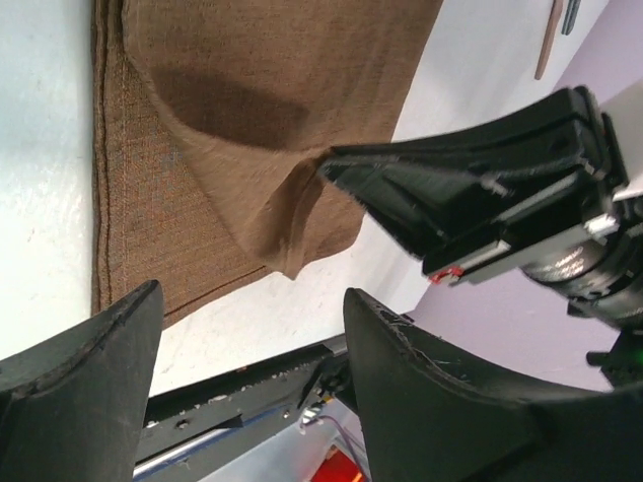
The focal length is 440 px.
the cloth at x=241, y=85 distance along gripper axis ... 10.3 centimeters
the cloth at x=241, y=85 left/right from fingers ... 0.5 centimeters to the left
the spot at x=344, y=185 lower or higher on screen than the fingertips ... higher
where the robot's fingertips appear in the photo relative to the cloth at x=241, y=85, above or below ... below
